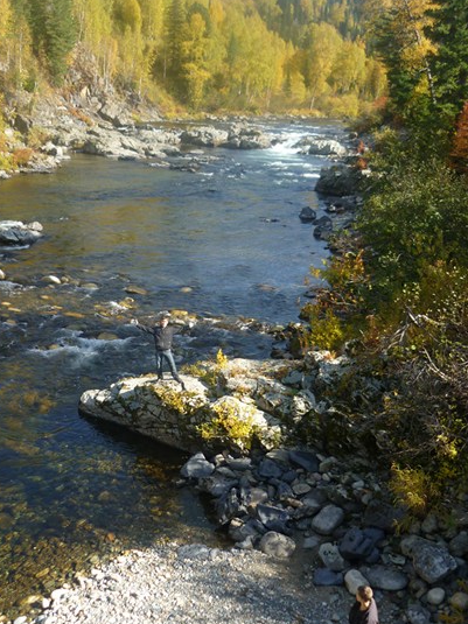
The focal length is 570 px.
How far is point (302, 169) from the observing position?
62.3m

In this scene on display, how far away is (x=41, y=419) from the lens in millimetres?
16994

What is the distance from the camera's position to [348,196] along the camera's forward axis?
46701 mm

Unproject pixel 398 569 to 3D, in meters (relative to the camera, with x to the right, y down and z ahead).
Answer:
(3.18, 4.98, 10.94)

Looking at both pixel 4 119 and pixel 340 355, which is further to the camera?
pixel 4 119

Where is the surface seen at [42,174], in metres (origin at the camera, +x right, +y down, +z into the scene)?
(-18.28, -13.16, 53.85)

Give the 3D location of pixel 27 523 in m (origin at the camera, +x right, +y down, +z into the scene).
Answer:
(-4.77, 4.88, 12.96)

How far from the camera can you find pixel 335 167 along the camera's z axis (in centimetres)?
5091

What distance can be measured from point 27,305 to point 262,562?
17.2 m

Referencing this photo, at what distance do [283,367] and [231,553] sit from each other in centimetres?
697

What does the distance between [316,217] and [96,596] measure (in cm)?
3499

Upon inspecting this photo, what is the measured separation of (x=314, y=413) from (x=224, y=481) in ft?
9.86

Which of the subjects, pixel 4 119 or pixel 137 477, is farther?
pixel 4 119

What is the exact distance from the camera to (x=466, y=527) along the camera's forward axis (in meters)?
11.3

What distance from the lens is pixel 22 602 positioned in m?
10.8

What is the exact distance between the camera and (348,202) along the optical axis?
44.3 metres

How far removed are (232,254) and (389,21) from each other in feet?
113

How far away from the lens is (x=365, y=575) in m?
10.9

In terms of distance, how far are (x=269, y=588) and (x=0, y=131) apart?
6034 centimetres

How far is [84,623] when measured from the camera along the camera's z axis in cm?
1013

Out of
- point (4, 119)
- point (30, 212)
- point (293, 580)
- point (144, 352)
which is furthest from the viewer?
point (4, 119)

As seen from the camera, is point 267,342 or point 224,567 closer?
point 224,567

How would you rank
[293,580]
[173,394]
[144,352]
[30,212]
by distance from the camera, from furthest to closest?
[30,212]
[144,352]
[173,394]
[293,580]
